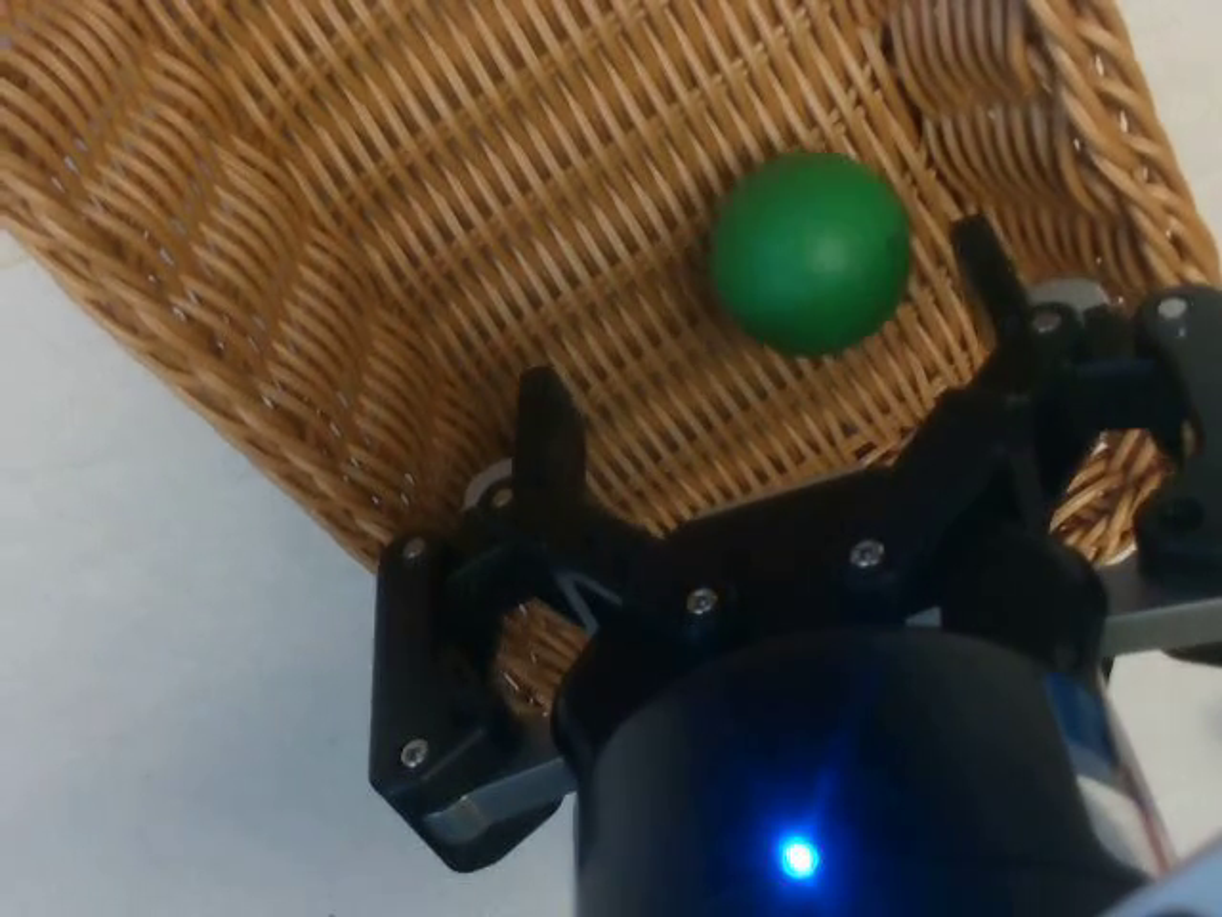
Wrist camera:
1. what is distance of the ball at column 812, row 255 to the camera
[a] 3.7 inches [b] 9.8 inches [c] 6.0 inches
b
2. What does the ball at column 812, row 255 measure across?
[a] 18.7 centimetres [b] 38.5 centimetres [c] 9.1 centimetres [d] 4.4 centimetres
d
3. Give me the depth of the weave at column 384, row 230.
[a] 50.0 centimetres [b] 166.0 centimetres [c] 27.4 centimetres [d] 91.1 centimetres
c
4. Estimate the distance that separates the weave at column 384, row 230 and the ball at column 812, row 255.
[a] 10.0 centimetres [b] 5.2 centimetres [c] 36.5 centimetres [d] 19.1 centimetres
a
